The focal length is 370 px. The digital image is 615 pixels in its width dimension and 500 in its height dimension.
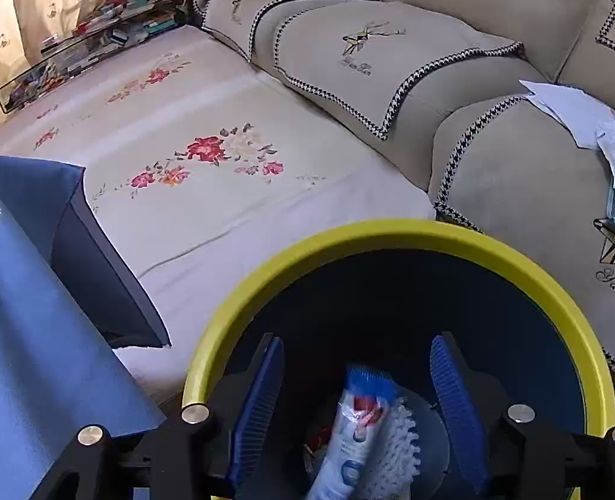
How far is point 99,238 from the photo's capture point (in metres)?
0.417

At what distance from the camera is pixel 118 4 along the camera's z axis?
1696mm

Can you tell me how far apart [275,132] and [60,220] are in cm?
82.2

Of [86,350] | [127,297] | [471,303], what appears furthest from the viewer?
[127,297]

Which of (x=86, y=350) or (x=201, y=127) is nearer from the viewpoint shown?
(x=86, y=350)

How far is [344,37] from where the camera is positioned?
0.873 m

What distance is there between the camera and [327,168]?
3.114 feet

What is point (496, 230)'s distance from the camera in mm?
643

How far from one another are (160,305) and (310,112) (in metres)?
0.737

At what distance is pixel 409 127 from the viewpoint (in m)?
0.767

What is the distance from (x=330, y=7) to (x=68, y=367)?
1.213m

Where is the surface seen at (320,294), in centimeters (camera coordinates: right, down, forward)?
(0.8, 2.8, 23.2)

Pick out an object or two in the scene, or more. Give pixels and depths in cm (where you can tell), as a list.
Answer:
- floral mat (214, 149): 104.5 cm
- white spiky ball (394, 452)
- beige sofa (475, 60): 74.9 cm

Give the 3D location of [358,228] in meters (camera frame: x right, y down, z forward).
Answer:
(0.031, -0.013, 0.221)

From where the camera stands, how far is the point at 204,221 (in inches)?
34.59

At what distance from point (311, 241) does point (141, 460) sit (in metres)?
0.164

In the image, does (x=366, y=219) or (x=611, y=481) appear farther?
(x=366, y=219)

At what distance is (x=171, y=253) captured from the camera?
82.8 cm
